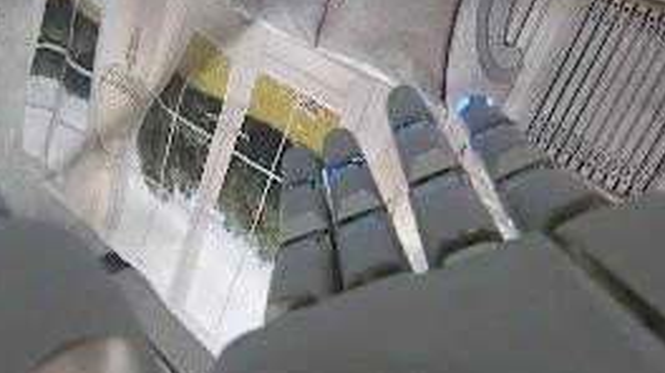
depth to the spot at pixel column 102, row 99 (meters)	1.066
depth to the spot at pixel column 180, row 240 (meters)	0.965
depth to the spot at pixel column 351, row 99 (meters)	0.785
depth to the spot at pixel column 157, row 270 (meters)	1.002
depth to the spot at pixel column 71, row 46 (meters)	1.064
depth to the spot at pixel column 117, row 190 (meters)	1.031
